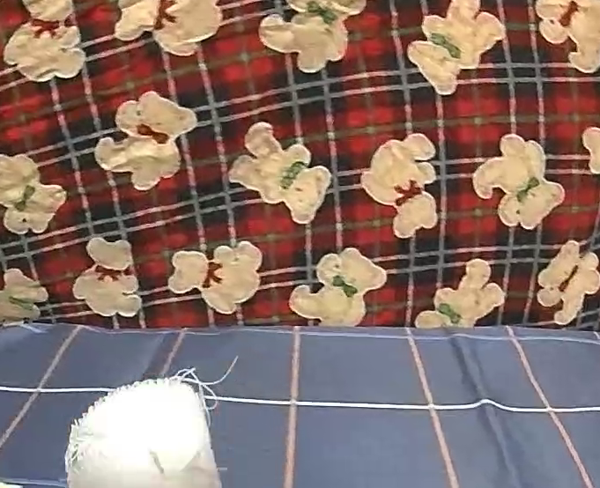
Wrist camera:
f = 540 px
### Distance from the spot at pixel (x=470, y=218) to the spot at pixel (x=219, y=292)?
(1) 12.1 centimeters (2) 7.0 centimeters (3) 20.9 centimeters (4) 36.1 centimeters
3

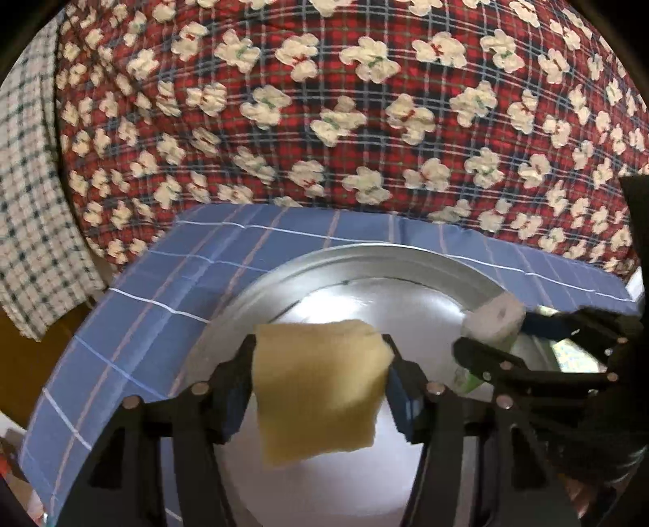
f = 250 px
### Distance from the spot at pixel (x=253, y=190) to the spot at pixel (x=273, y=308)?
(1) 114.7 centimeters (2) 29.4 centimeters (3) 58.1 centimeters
2

